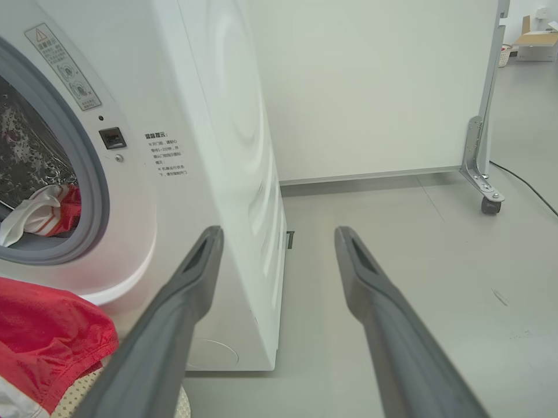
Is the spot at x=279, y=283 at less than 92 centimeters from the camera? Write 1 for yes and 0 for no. 1
